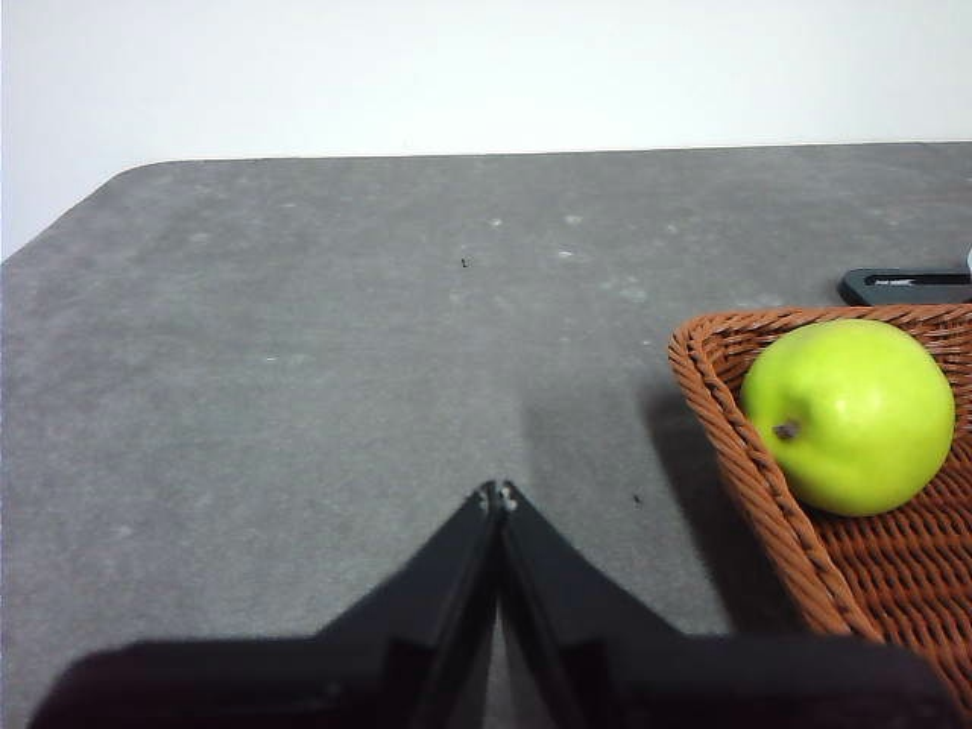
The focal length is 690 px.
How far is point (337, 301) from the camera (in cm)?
46.6
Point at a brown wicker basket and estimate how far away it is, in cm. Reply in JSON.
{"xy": [889, 576], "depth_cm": 25.0}
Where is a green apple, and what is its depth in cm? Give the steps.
Location: (848, 401)
Edges: (803, 326), (908, 499)
Span in pixels = sqrt((908 - 803)**2 + (499 - 326)**2) = 202 px
Physical span ~ 7.1 cm
Distance = focal length * physical span / span in pixels = 690 * 7.1 / 202 = 24.3 cm
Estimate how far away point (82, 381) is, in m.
0.386
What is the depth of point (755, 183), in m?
0.660
